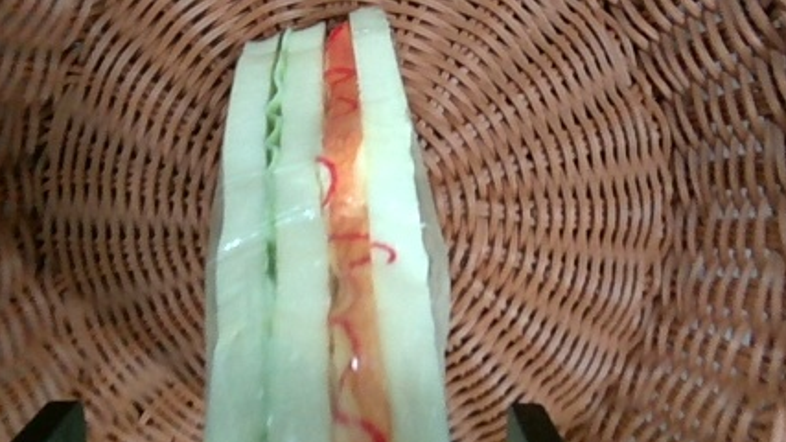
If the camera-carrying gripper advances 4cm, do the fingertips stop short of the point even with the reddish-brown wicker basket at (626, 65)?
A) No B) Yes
B)
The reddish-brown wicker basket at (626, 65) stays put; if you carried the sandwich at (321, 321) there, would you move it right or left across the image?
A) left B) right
B)
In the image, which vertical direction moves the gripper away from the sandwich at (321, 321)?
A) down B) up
A)
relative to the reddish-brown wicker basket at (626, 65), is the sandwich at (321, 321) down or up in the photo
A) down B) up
A)
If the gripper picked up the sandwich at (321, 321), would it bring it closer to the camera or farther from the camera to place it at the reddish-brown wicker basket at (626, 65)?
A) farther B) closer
A)
